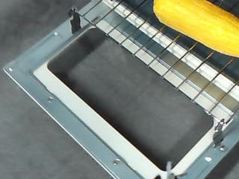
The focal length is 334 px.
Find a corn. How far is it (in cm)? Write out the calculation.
Pixel: (205, 20)
Opposite edges: (199, 41), (217, 6)
Size in the image = √((217 - 199)² + (41 - 6)²) = 39 px
Actual size ≈ 4.1 cm
Depth = focal length · actual size / size in the image = 334 · 4.1 / 39 = 35.1 cm
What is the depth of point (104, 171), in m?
0.42
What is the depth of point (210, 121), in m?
0.44
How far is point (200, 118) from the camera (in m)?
0.44
